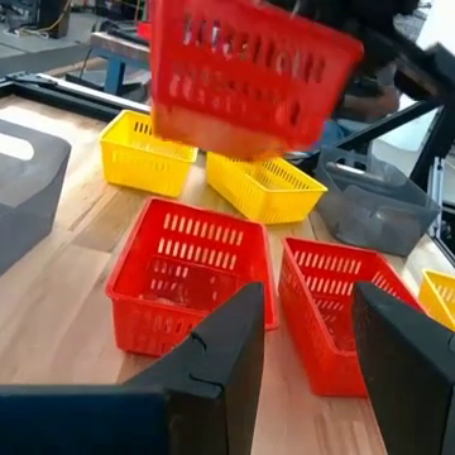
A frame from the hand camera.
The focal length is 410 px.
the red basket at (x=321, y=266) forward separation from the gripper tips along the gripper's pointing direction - 28.4 centimeters
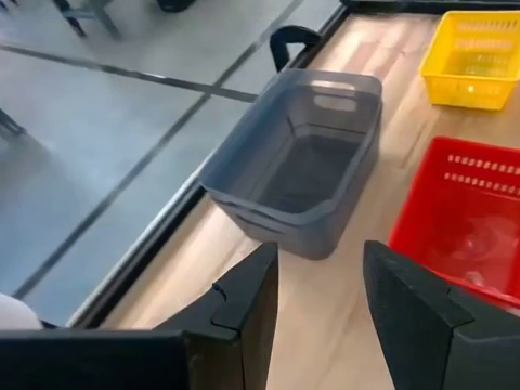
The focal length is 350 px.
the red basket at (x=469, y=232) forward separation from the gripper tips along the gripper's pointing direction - 22.7 centimeters
